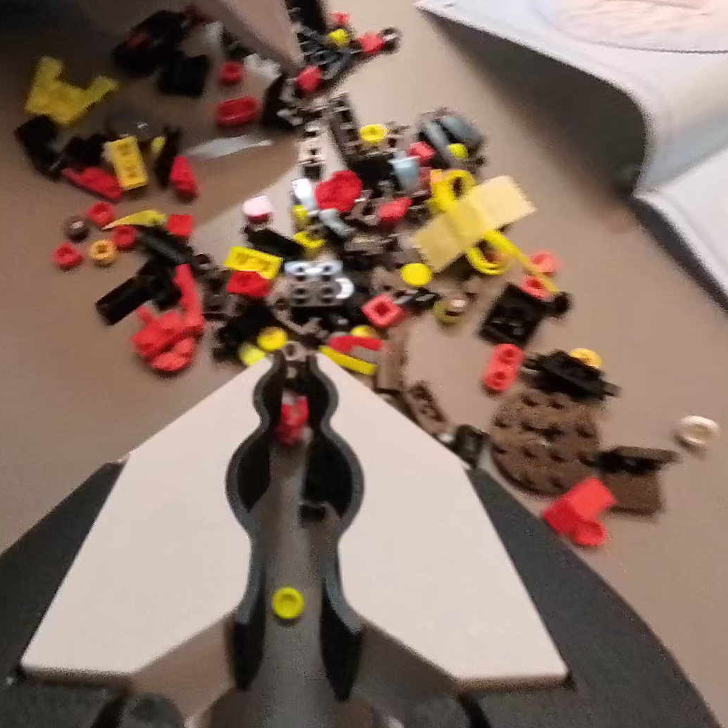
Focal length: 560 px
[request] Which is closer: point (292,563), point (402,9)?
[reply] point (292,563)
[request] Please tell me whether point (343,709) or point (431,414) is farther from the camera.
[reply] point (431,414)
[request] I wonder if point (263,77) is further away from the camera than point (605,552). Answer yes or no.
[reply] yes
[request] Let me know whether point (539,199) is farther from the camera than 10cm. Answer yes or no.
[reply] yes
